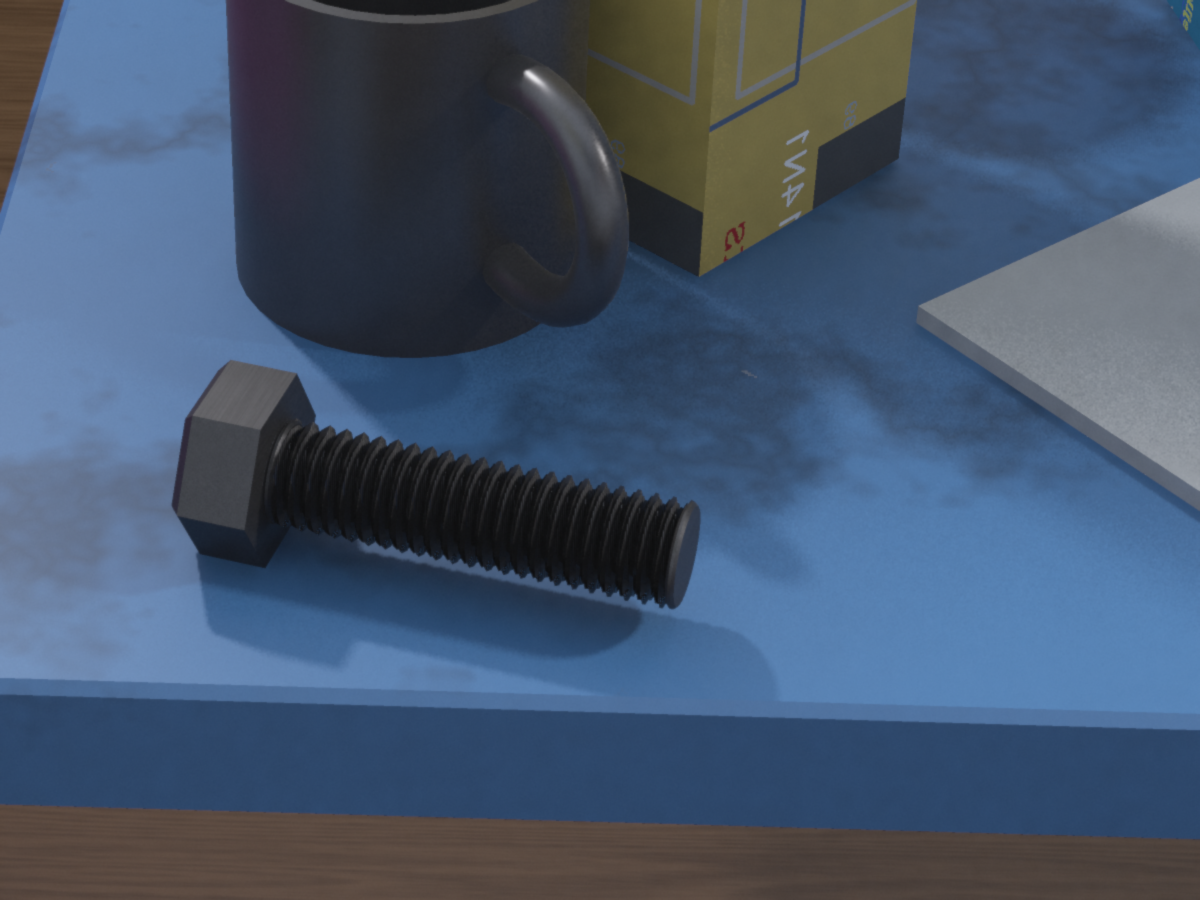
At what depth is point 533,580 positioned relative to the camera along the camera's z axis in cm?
54.0

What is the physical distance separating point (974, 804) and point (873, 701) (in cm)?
2.9

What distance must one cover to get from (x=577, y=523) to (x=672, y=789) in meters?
0.050

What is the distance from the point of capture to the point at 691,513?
51.8cm

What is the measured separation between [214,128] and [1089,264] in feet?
0.637

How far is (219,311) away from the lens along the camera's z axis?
1.983 ft

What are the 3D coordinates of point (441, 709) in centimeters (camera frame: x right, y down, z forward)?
(-2.7, 4.5, 51.5)

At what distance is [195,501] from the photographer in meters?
0.525

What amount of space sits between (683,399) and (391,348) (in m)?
0.059

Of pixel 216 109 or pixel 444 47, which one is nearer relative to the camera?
pixel 444 47

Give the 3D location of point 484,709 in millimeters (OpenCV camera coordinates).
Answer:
(-20, 45, 515)

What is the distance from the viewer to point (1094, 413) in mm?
581

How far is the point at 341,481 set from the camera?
0.526 m

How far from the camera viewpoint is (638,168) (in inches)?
24.35

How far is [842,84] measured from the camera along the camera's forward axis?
62.9 cm

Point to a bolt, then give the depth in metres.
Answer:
(410, 498), 0.524 metres

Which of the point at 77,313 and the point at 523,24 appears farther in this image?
the point at 77,313

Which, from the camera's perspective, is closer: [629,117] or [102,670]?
[102,670]
